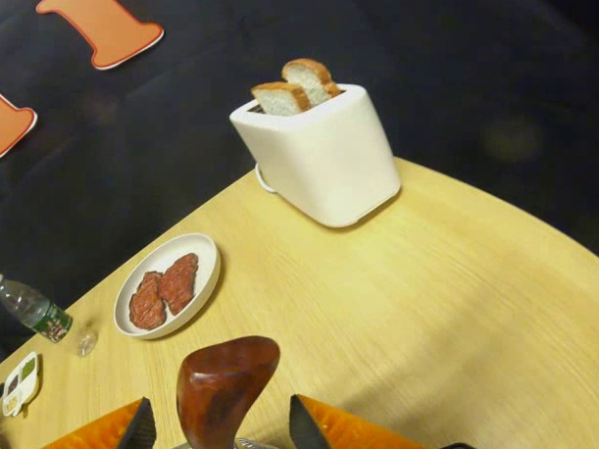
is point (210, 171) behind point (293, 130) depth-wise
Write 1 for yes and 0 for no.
1

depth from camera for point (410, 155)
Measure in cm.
about 78.3cm

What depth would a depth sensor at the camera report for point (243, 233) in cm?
about 50.8cm

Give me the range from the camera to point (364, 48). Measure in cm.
about 60.2cm

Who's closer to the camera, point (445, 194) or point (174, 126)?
point (445, 194)

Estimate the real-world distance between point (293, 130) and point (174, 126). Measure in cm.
about 32.3cm

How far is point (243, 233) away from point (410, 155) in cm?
about 52.8cm

